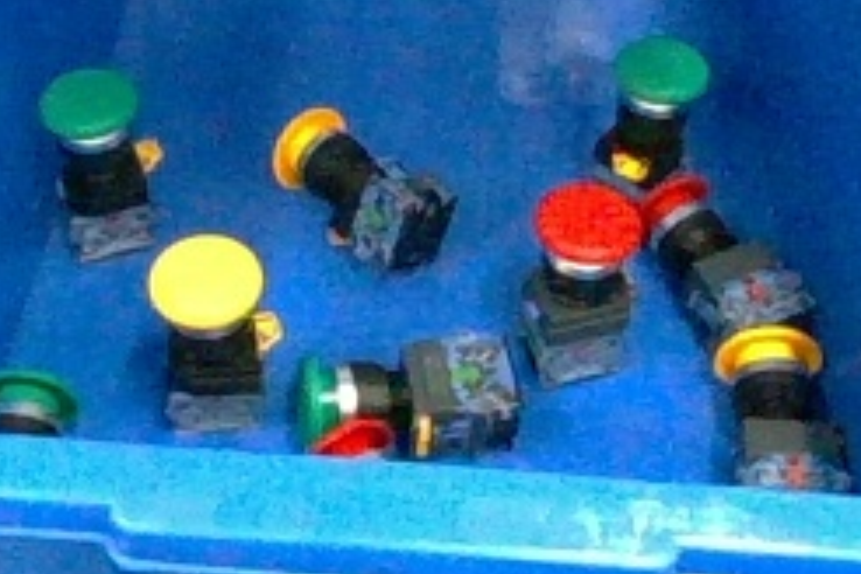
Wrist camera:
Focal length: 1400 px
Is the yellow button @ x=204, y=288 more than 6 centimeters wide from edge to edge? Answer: no
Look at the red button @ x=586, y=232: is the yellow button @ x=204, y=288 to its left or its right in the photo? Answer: left
